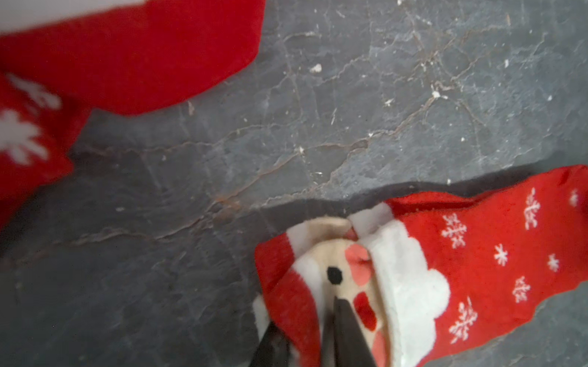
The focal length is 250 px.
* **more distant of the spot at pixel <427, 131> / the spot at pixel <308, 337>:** spot at pixel <427, 131>
